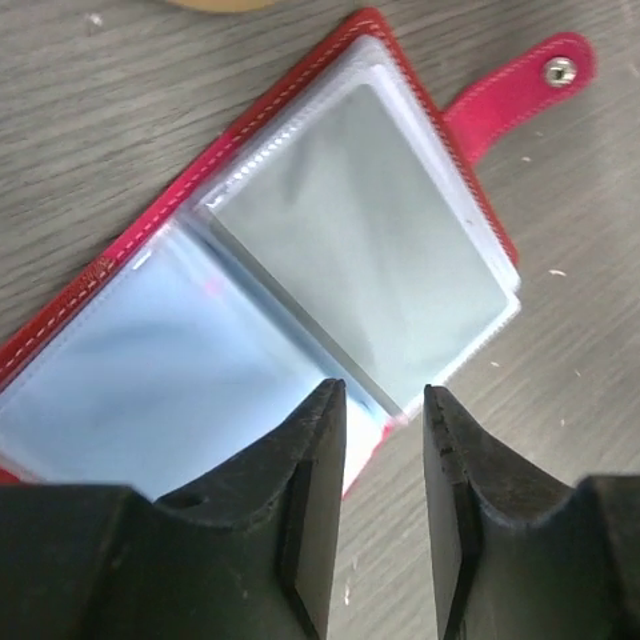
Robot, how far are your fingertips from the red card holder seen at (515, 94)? 11.4 cm
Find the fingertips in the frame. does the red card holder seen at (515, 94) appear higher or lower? higher
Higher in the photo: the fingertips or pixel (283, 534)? the fingertips
